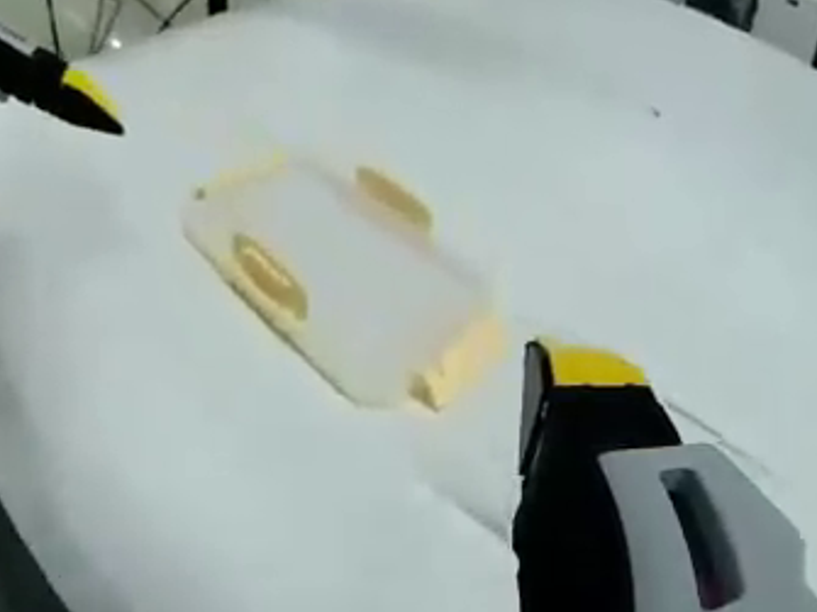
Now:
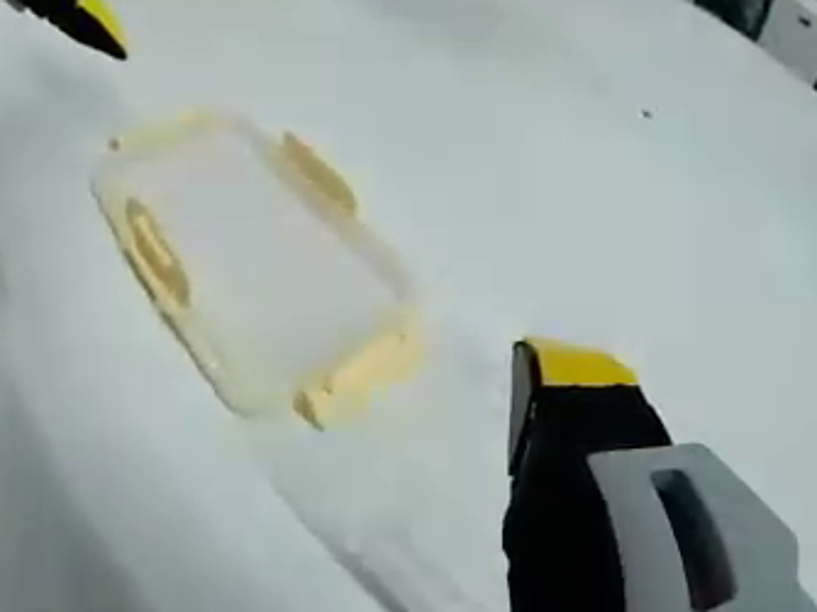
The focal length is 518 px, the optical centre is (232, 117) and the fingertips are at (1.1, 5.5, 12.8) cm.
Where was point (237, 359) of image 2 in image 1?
[353, 361]
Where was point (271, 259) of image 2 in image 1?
[364, 274]
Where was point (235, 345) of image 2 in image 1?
[349, 349]
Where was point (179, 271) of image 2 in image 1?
[298, 290]
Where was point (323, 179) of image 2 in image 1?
[398, 202]
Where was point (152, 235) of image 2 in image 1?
[267, 262]
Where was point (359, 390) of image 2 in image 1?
[467, 373]
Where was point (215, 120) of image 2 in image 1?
[286, 163]
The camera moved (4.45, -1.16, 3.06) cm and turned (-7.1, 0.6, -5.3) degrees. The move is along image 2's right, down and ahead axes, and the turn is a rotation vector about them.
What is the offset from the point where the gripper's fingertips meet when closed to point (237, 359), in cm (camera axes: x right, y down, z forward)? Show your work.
Same point in image 1: (353, 361)
Lens distortion: too large to triangulate
Depth by eye ≈ 21.0 cm
Right of the camera ≈ 0.2 cm
Down from the camera ≈ 10.7 cm
From the fingertips = (right, down, depth) - fingertips = (0.2, 10.7, 21.0) - (1.1, 5.5, 12.8) = (-0.9, 5.2, 8.2) cm
If I closed now, would that point be between the fingertips? no
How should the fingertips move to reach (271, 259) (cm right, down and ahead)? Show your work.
Same point in image 1: (364, 274)
Lens distortion: too large to triangulate
Depth by eye ≈ 25.6 cm
Right of the camera ≈ 2.0 cm
Down from the camera ≈ 7.3 cm
From the fingertips = (right, down, depth) - fingertips = (2.0, 7.3, 25.6) - (1.1, 5.5, 12.8) = (0.9, 1.8, 12.8) cm
If I closed now, would that point be between the fingertips? no
